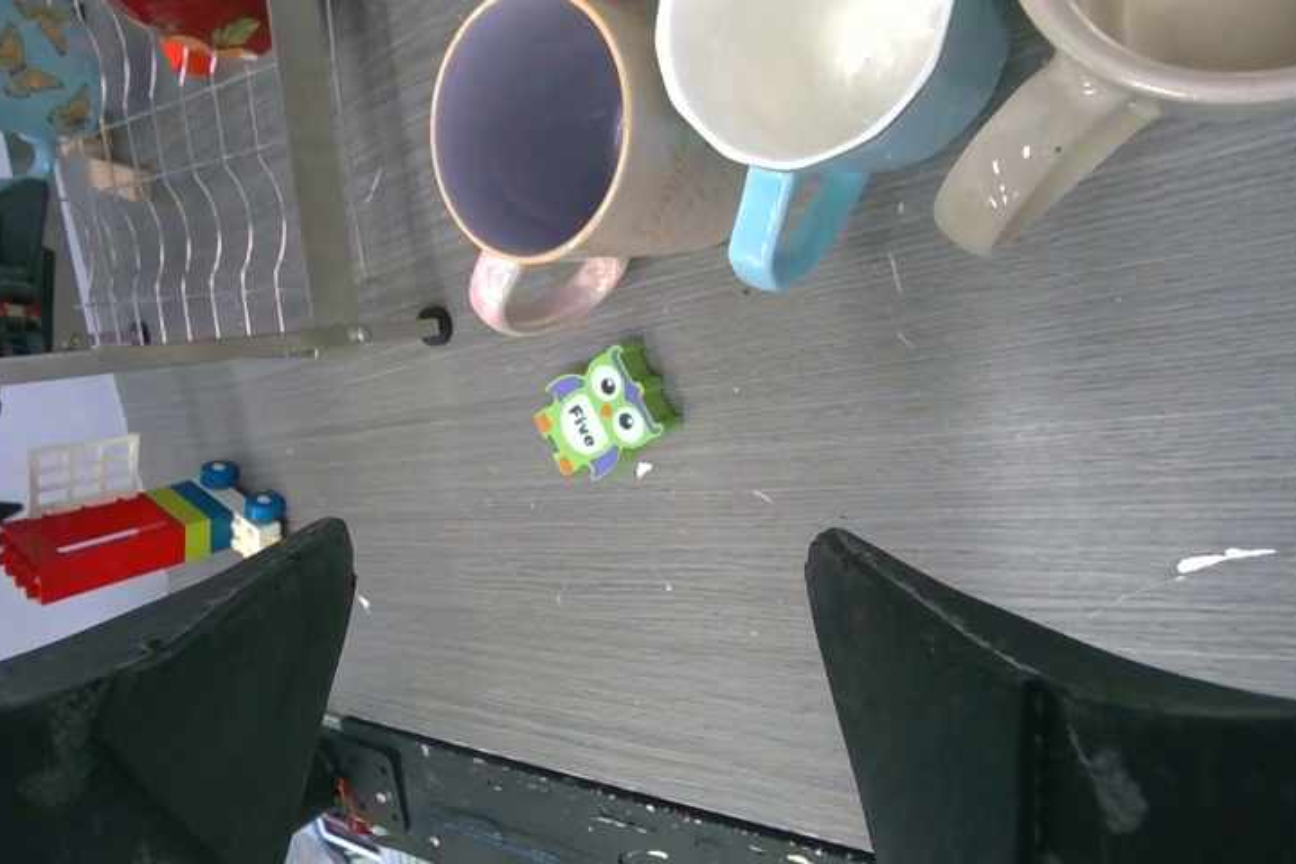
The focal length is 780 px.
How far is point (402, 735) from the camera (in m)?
0.581
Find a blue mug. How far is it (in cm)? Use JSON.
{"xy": [753, 53], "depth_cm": 22.6}
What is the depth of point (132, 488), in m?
0.587
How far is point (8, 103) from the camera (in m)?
0.502
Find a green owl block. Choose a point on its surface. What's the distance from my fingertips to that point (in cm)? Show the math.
Where the fingertips would meet: at (577, 536), depth ≈ 14.9 cm
Green owl block: at (605, 418), depth ≈ 38.2 cm
Forward = object depth − fingertip depth = 38.2 − 14.9 = 23.3 cm
Right of the fingertips ≈ 0.9 cm
Down from the fingertips ≈ -2.9 cm
Straight-line distance = √(forward² + right² + down²) = √(23.3² + 0.9² + (-2.9)²) = 23.5 cm
